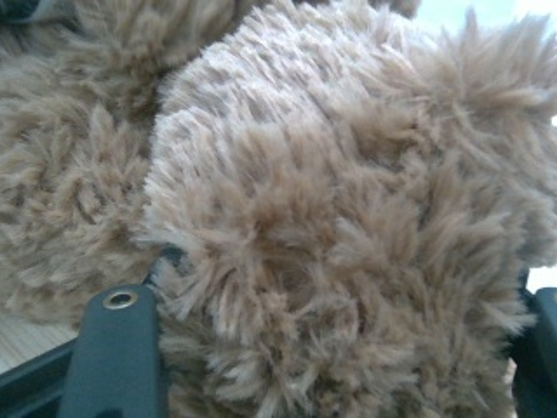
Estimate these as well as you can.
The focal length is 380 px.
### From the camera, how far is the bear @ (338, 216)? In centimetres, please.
6.8 cm.

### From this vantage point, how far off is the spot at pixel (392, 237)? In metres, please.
0.066 m.

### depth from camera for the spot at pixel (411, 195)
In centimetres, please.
6.7 cm.

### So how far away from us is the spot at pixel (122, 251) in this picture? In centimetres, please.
10.2 cm.

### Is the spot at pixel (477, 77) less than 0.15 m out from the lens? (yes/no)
Yes.

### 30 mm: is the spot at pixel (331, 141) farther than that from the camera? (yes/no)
Yes.

